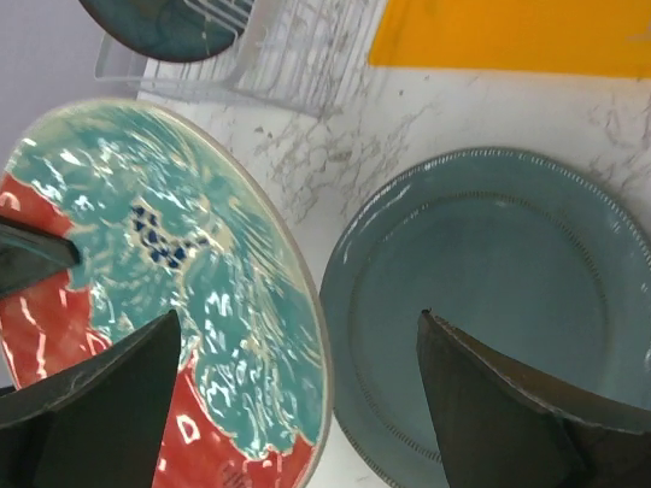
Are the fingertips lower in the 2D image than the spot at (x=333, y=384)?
No.
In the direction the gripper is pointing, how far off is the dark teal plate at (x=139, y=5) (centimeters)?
39.0 centimeters.
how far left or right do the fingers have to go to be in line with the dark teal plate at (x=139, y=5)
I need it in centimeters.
15.1 centimeters to the left.
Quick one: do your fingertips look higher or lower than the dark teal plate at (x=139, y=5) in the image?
Lower.
